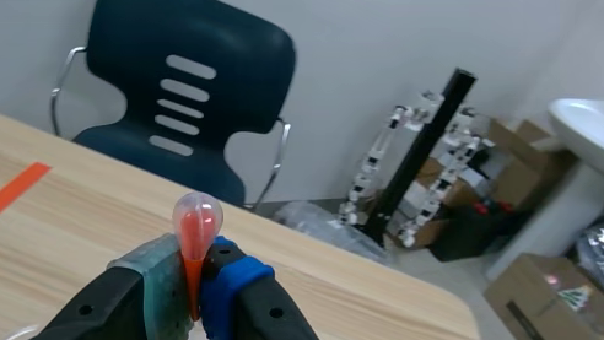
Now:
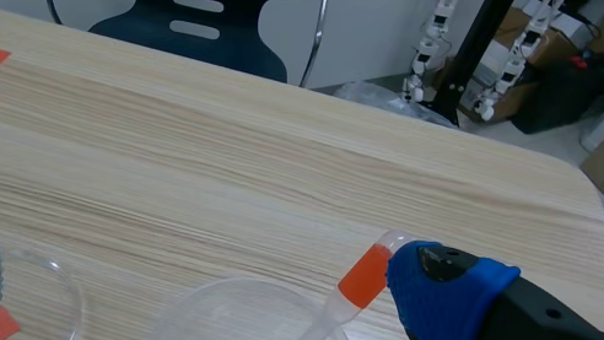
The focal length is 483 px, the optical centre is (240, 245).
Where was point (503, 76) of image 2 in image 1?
[422, 212]
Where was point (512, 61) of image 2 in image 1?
[429, 201]
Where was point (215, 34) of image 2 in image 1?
[188, 152]
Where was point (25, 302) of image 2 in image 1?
out of view
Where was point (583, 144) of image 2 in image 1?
[485, 275]
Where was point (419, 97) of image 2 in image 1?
[353, 221]
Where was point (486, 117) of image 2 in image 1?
[407, 244]
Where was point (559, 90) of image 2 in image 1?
[466, 228]
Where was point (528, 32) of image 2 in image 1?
[441, 180]
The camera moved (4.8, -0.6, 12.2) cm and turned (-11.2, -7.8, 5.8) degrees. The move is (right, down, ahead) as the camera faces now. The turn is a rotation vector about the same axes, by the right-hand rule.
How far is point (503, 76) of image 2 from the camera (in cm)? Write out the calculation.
In image 1: (422, 212)
Lens distortion: small
Corrected for the turn = (422, 212) rotated by (11.2, 7.8, -5.8) degrees = (501, 85)
Shift in y = 85 − 76 = 9 px, too small to triangulate
Estimated depth ≈ 153.5 cm
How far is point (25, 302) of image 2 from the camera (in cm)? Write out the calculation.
In image 1: out of view, so can't triangulate
Estimated depth ≈ 26.9 cm
